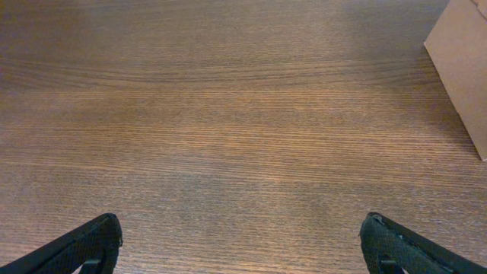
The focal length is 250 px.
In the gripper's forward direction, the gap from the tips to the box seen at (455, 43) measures 150 millimeters.
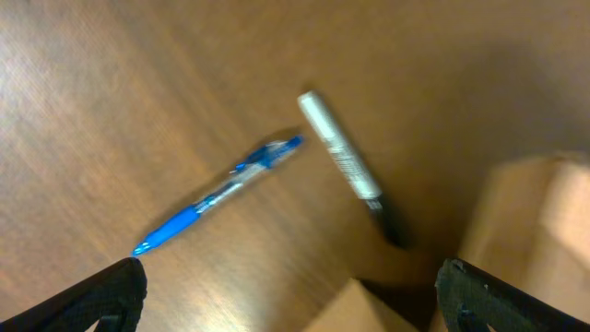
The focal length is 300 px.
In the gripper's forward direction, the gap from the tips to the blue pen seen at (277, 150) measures 127 millimeters.
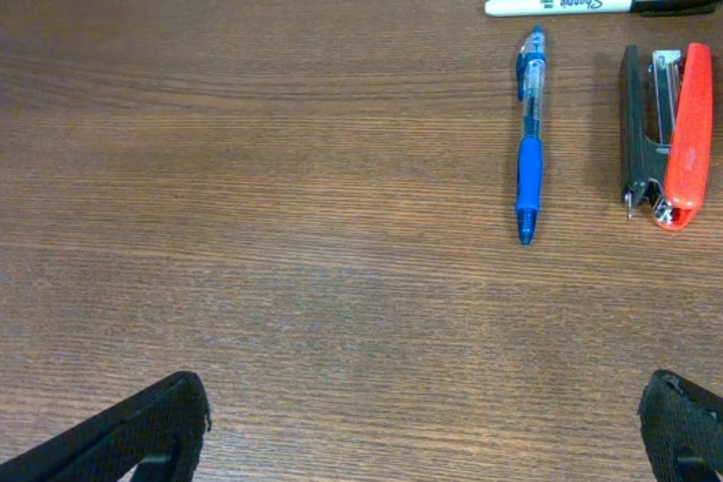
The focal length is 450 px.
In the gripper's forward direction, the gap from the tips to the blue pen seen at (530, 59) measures 198 millimeters.
